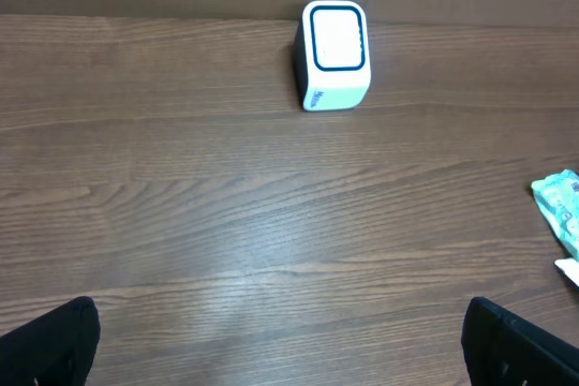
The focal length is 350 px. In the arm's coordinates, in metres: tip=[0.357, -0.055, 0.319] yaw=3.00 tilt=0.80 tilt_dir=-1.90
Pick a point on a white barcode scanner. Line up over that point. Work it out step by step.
White barcode scanner: pixel (331, 39)
Where the gripper would land: (219, 313)
Gap right in the image ≈ 0.118 m
Gap up in the image ≈ 0.338 m
Image right, in the arm's axes = (cos(yaw), sin(yaw)) = (cos(3.00), sin(3.00)) = (-0.990, 0.141)
Image up, in the arm's axes = (-sin(yaw), cos(yaw)) = (-0.141, -0.990)
Move = gap right × image right + gap up × image up = 0.118 × (-0.990, 0.141) + 0.338 × (-0.141, -0.990) = (-0.164, -0.318) m
New position = tip + move = (0.357, -0.055) + (-0.164, -0.318) = (0.193, -0.373) m
Distance to move = √((-0.164)² + (-0.318)²) = 0.358 m
Lined up already (within 0.02 m)? 0.358 ≥ 0.02, so no
